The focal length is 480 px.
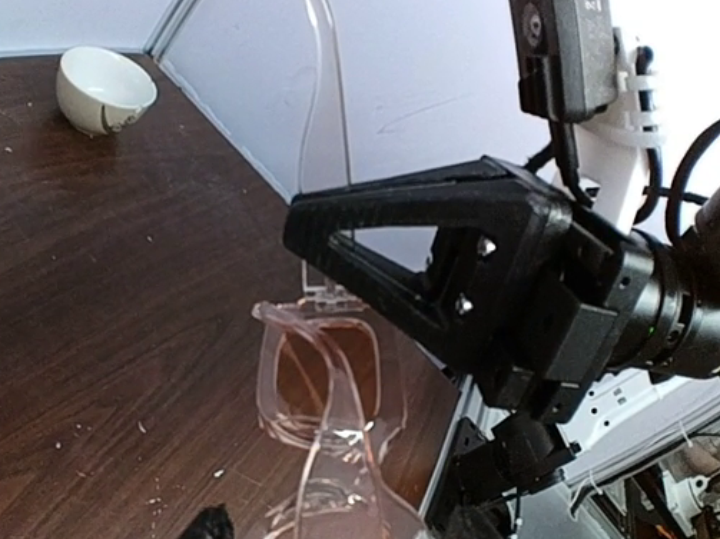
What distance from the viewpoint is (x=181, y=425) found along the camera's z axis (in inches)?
13.44

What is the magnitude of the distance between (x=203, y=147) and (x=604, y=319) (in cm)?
57.8

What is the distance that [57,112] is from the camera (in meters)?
0.447

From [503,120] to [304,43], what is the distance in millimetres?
301

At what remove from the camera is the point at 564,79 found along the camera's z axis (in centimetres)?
12.9

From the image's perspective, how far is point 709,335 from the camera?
0.528ft

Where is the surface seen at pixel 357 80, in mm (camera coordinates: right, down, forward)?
(-2, -262, 635)

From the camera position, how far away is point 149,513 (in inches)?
10.89

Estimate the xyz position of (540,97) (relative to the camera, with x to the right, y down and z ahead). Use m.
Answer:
(0.057, -0.054, 0.139)

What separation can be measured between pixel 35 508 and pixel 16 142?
347mm

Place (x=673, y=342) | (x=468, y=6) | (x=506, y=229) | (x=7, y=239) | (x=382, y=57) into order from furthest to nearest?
1. (x=382, y=57)
2. (x=468, y=6)
3. (x=7, y=239)
4. (x=673, y=342)
5. (x=506, y=229)

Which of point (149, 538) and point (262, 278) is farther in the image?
point (262, 278)

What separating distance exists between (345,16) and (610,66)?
568 mm

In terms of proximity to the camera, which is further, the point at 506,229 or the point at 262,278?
the point at 262,278

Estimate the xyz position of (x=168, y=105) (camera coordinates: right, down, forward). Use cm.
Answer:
(-26.3, -23.0, 60.5)

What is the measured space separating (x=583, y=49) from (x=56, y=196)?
17.12 inches

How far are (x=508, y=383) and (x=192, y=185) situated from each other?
19.04 inches

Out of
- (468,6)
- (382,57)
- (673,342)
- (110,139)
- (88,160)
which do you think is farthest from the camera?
(382,57)

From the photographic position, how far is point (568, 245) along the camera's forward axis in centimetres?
14.0

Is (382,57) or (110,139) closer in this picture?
(110,139)

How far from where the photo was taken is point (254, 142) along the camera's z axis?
0.720 m

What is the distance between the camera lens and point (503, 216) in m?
0.138

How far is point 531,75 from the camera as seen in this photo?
0.467 ft
